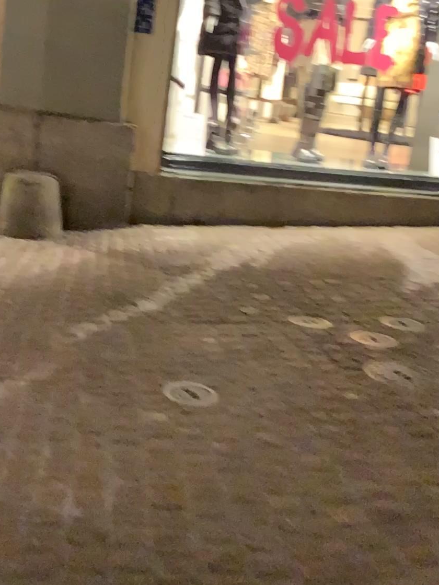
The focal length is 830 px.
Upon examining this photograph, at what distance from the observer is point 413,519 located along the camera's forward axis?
232 centimetres

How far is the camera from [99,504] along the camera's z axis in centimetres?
223

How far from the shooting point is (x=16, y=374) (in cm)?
311

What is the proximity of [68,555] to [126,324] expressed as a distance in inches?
75.1

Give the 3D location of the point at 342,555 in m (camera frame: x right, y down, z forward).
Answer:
(0.31, 0.66, 2.11)

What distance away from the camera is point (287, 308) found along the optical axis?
4.25 m

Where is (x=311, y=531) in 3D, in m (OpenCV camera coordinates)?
(0.24, 0.63, 2.20)

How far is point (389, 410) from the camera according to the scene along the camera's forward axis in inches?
121

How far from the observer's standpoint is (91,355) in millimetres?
3384

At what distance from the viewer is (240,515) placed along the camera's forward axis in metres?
2.25

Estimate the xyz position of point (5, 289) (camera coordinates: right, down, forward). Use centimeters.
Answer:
(-110, -2, 423)

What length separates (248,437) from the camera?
2.75 metres

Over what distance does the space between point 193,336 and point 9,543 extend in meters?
1.83

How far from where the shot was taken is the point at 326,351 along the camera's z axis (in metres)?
3.67
